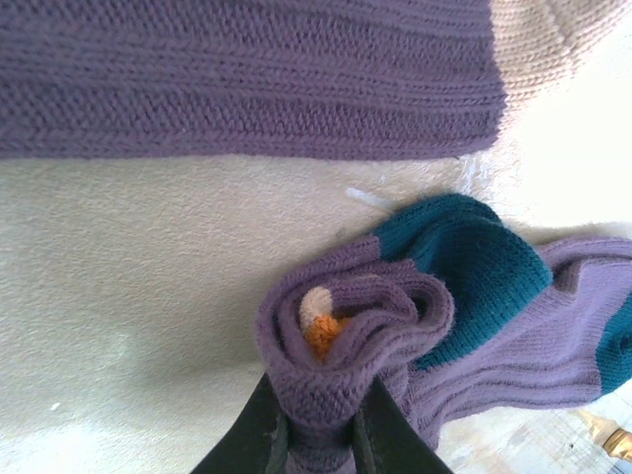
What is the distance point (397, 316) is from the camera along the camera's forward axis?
86mm

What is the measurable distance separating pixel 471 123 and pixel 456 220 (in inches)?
1.23

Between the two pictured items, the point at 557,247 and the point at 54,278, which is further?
the point at 557,247

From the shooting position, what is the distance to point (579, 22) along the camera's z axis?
66 millimetres

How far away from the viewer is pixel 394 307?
0.09 m

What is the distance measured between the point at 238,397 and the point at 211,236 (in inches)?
1.98

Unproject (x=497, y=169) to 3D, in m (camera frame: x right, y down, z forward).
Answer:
(0.054, -0.019, 0.111)

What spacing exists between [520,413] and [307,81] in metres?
0.23

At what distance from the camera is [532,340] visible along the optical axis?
0.15 m

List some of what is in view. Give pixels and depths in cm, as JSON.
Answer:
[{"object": "beige tabletop", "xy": [128, 276], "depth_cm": 7.5}, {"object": "purple peach-toed knit sock", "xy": [247, 79], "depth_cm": 5.7}]

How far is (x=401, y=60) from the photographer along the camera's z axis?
6.5 centimetres

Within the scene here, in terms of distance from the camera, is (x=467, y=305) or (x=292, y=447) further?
(x=467, y=305)

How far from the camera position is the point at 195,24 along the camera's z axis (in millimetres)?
52

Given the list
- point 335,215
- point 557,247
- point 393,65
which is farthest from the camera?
point 557,247

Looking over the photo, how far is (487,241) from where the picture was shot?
9.7 centimetres

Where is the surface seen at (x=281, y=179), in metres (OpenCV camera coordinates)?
(-0.006, -0.012, 0.081)

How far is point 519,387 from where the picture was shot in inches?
6.27

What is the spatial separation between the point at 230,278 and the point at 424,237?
0.162ft
